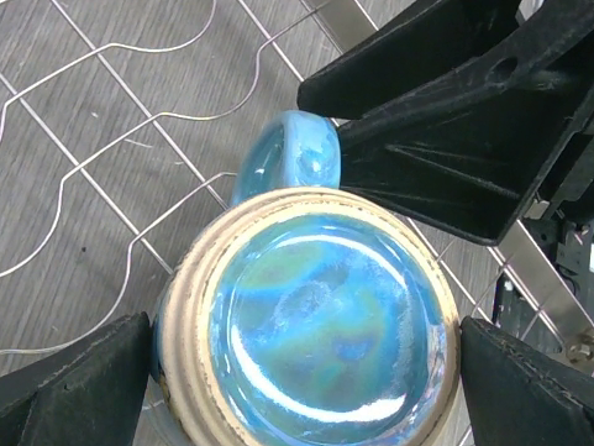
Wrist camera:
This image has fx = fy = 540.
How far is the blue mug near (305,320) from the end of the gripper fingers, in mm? About 14 mm
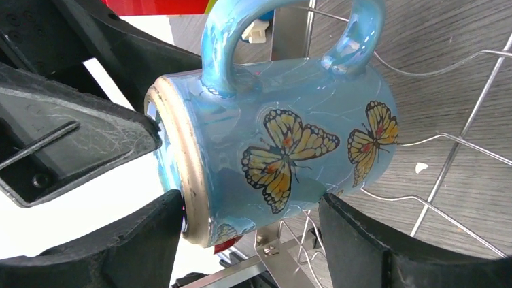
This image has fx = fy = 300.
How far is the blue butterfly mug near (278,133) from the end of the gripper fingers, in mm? About 43 mm
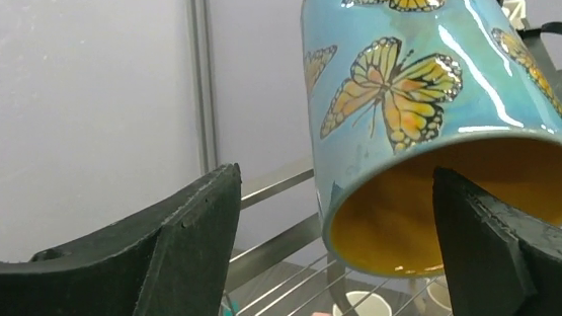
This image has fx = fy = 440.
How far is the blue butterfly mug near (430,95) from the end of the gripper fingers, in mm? About 47 mm
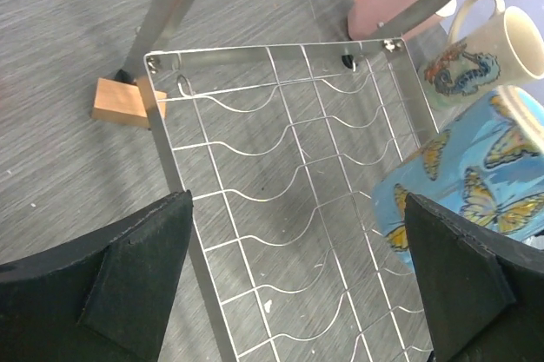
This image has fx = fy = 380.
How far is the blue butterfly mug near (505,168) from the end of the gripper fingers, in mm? About 121 mm
